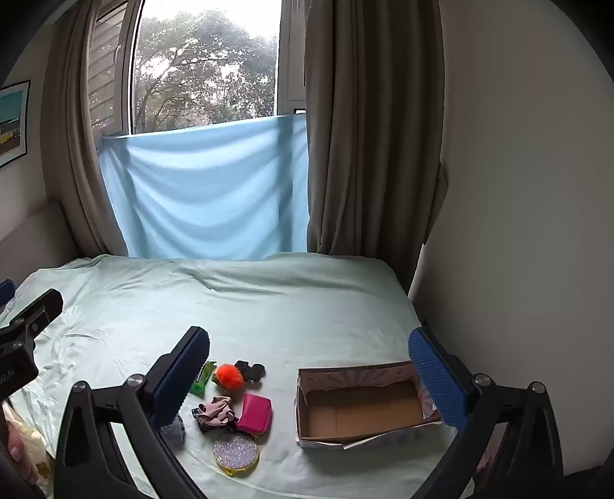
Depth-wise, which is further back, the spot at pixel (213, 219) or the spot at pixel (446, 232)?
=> The spot at pixel (213, 219).
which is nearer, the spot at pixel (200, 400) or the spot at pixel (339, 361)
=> The spot at pixel (200, 400).
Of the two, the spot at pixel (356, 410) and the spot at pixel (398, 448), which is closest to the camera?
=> The spot at pixel (398, 448).
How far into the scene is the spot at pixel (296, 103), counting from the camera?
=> 898 mm.
